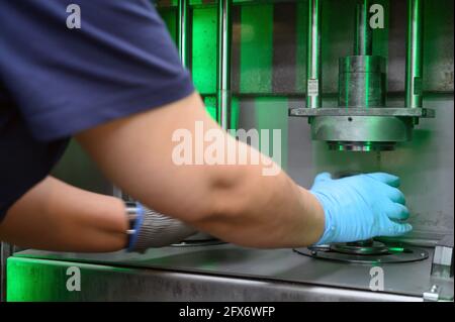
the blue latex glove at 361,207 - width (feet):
0.4
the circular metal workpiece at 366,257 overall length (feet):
0.9
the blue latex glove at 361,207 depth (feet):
5.2
